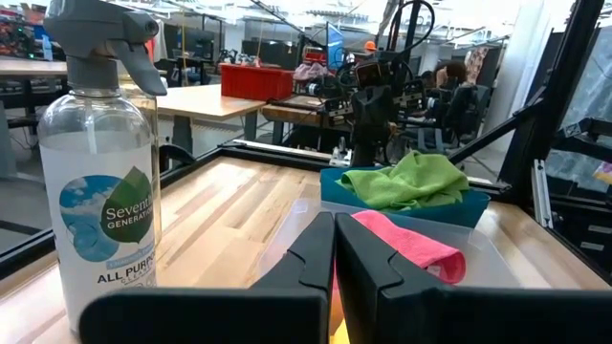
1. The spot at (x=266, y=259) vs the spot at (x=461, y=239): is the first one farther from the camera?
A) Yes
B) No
B
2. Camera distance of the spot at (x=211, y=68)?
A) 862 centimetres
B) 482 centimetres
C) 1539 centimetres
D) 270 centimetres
B
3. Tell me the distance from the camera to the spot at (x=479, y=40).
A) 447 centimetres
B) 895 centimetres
A
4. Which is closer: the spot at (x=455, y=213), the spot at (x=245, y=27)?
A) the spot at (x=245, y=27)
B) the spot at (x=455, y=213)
B
